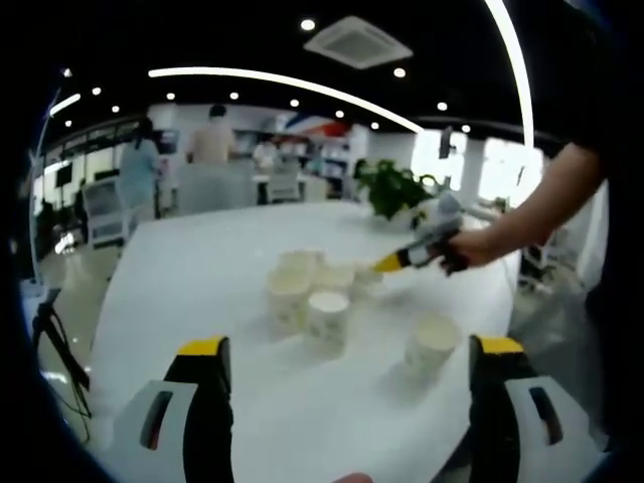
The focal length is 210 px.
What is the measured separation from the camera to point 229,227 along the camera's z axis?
2.422 ft

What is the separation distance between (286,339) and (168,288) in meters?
0.300

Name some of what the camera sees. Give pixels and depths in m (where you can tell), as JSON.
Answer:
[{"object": "white counter", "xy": [201, 282], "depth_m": 0.391}, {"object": "long curved white light strip", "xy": [282, 81], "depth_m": 2.720}, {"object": "square white ceiling air-conditioning vent", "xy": [358, 41]}, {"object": "green leafy potted plant", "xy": [395, 187], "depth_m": 0.793}]

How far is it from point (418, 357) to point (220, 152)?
2.537m

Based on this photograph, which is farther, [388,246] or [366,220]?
[366,220]

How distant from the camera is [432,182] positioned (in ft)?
2.790

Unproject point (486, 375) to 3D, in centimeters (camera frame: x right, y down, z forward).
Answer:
(5.9, 5.3, 6.2)

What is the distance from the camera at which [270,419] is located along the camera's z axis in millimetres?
172

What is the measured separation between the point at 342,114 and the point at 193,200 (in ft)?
19.422

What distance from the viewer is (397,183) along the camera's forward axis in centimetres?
79.8

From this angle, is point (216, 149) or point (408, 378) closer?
point (408, 378)

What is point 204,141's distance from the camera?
1758 mm

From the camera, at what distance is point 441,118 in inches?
153.43

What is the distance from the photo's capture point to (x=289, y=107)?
4549 mm

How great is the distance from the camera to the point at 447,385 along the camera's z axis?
23.0 cm

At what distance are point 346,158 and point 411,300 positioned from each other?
6178mm

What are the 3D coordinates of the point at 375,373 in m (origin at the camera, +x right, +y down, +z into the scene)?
(0.044, 0.173, 0.255)

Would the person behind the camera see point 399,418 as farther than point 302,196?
No
